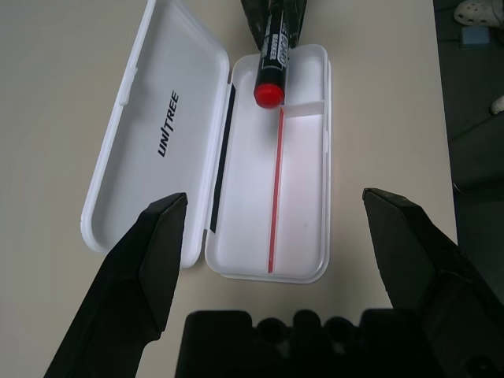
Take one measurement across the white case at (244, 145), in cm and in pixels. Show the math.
Physical span ≈ 15.0 cm
Edge pixels: (109, 120), (330, 162)
Span in the image = √((330 − 109)² + (162 − 120)²) = 225 px
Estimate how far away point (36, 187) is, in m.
0.310
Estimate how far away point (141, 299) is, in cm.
8.1
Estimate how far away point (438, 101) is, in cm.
22.6
